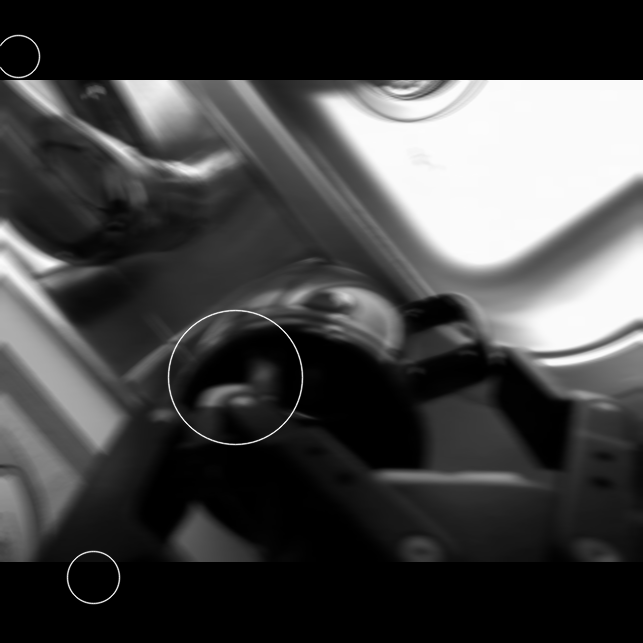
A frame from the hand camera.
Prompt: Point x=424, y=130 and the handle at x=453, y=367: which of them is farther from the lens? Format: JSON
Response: {"value": "point x=424, y=130"}

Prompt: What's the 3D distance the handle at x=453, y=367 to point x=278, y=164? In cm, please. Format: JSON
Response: {"value_cm": 12.1}

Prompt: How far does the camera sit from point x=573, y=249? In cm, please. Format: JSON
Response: {"value_cm": 39.2}

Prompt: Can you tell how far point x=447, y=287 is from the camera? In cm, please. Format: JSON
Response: {"value_cm": 39.9}

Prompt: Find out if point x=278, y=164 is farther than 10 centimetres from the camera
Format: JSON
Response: {"value": true}

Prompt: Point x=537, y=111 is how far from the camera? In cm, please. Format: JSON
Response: {"value_cm": 37.5}

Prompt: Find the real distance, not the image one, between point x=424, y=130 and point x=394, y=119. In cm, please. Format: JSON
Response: {"value_cm": 2.4}

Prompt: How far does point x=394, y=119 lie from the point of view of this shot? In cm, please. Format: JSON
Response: {"value_cm": 37.6}

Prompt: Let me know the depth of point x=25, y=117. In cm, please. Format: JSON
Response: {"value_cm": 16.3}

